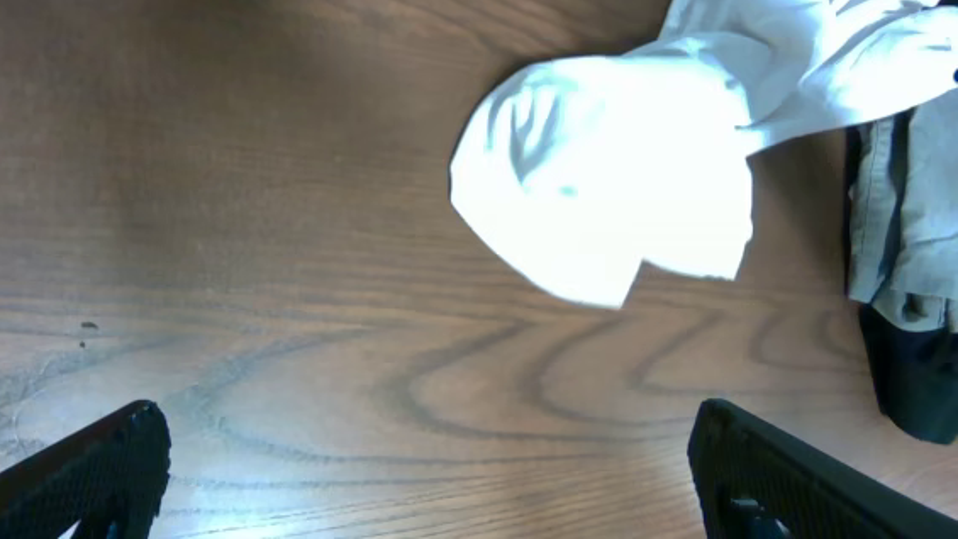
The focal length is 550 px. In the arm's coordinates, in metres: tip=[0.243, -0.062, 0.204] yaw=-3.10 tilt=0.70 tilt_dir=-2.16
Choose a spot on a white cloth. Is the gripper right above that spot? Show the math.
White cloth: at (801, 48)
Where the gripper would land: (234, 332)
Gap right in the picture ≈ 0.332 m
Gap up in the picture ≈ 0.180 m
Picture right, in the arm's axes = (cos(yaw), sin(yaw)) = (cos(-3.10), sin(-3.10)) = (-0.999, -0.042)
Picture up, in the arm's axes = (-sin(yaw), cos(yaw)) = (0.042, -0.999)
Move = gap right × picture right + gap up × picture up = 0.332 × (-0.999, -0.042) + 0.180 × (0.042, -0.999) = (-0.324, -0.194) m
New position = tip + move = (0.243, -0.062) + (-0.324, -0.194) = (-0.081, -0.256) m
Distance to move = √((-0.324)² + (-0.194)²) = 0.378 m
Lined up (within 0.02 m)? 0.378 ≥ 0.02, so no
